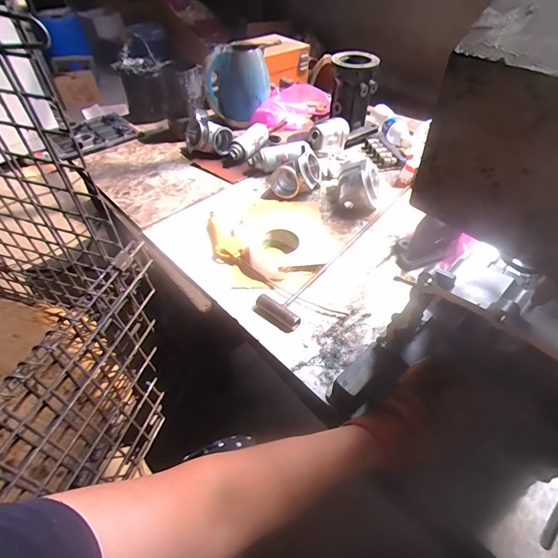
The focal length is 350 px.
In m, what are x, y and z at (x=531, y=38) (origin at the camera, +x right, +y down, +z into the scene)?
(0.130, -0.124, 0.183)

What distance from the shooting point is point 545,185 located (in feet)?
0.663

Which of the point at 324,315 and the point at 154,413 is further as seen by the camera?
the point at 154,413

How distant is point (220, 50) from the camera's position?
3.283 ft

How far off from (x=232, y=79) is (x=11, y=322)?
94.6 centimetres

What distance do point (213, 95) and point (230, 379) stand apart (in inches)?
35.30

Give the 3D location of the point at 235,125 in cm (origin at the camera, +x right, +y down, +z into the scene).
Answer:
(-13.4, -47.5, 110.2)

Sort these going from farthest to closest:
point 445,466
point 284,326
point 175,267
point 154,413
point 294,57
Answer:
point 294,57
point 154,413
point 175,267
point 284,326
point 445,466

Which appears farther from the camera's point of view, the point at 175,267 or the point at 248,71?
the point at 248,71

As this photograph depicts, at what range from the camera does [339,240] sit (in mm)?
756

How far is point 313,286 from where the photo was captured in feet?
2.170

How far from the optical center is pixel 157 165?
0.982 meters

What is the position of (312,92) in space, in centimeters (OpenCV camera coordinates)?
(10.4, -58.5, 111.3)

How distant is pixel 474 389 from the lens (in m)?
0.413

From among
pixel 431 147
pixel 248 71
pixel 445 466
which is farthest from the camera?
pixel 248 71

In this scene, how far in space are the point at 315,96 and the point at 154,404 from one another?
3.287 ft

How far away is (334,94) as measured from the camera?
1.022 metres

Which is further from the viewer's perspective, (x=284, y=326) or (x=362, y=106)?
(x=362, y=106)

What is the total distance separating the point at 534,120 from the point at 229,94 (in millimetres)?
1083

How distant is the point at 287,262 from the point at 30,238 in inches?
22.05

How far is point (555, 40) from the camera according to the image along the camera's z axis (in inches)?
7.01

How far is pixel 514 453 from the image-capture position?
1.283 feet

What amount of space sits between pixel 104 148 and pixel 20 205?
0.408 meters
